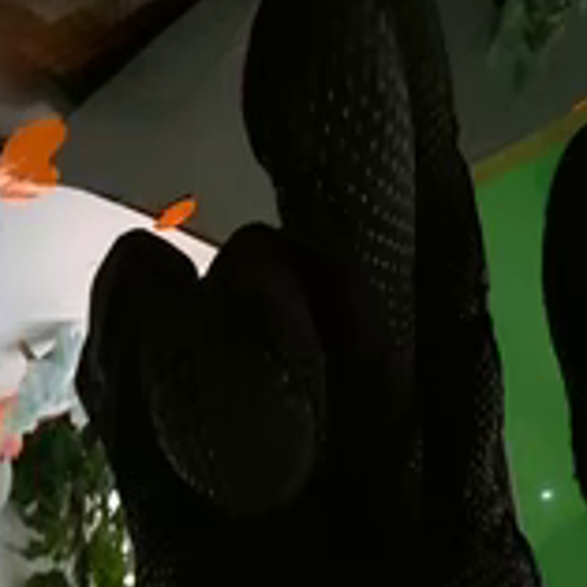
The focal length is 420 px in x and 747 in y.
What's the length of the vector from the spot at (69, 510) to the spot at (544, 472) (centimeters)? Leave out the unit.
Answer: 254.3
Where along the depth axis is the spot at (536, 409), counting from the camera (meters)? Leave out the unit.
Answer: 1.232
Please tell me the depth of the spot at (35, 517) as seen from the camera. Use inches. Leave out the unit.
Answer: 100.9
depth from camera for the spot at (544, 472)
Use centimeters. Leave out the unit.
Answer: 122.9
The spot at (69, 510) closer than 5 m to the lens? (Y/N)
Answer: Y
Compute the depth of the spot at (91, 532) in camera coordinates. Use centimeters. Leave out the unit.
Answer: 272.3
